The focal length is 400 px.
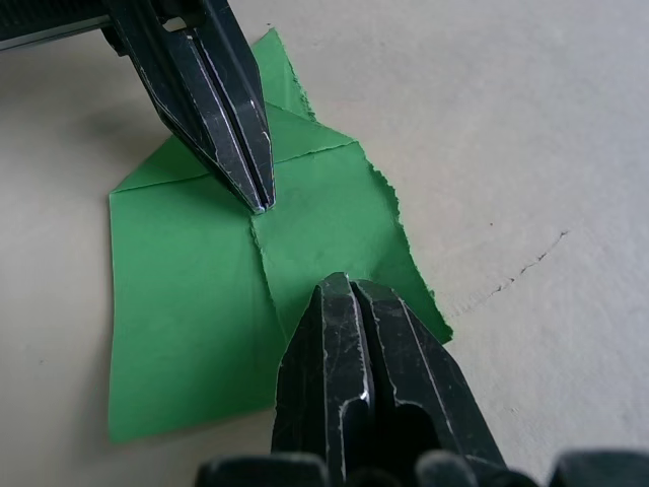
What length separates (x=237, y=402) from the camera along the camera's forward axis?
9.1 cm

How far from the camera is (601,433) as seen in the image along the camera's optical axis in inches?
3.42

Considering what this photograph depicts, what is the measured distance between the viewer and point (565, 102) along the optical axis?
0.456ft

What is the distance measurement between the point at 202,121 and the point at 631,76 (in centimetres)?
15.4

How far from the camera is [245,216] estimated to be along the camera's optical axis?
120 millimetres

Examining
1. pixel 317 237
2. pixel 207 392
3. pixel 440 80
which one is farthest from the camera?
pixel 440 80

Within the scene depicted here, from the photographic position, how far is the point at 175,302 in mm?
105

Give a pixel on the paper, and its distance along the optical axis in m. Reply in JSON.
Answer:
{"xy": [184, 304], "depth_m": 0.105}

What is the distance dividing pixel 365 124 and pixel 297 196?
0.04 meters

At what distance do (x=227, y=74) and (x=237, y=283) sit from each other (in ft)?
0.19

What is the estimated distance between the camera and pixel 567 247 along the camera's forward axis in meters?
0.11

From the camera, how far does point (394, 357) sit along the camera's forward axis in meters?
0.06

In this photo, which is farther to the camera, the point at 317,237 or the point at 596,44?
the point at 596,44

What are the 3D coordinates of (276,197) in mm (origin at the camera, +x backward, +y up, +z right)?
(-123, 14, -15)

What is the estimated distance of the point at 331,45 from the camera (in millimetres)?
159

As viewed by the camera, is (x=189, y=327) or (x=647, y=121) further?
(x=647, y=121)

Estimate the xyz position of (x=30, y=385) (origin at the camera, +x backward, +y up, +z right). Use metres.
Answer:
(-0.095, -0.035, -0.071)
